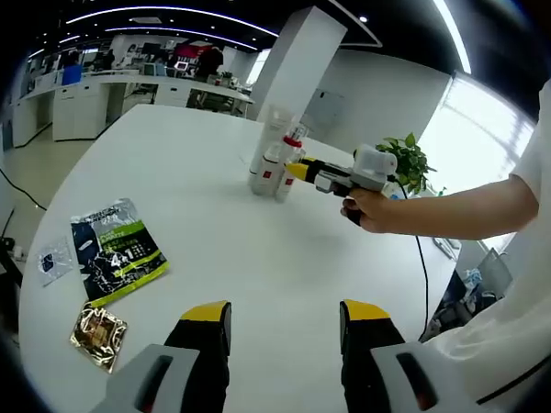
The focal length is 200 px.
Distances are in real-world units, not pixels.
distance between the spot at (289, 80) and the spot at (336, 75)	123 cm.
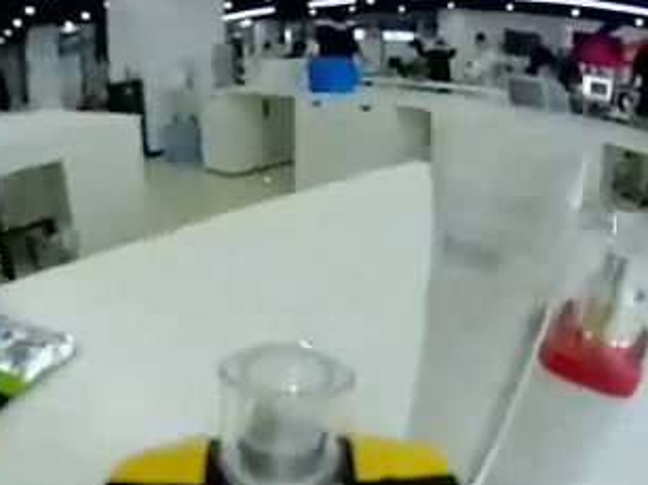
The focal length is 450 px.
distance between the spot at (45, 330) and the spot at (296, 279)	24 cm.
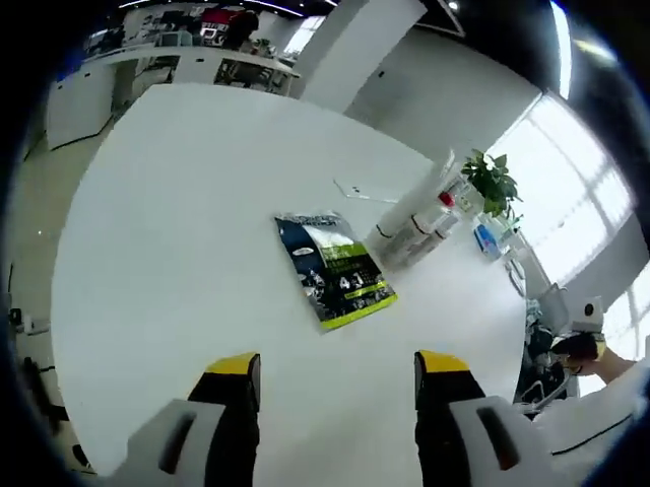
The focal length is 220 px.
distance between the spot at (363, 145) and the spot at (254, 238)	58 cm.
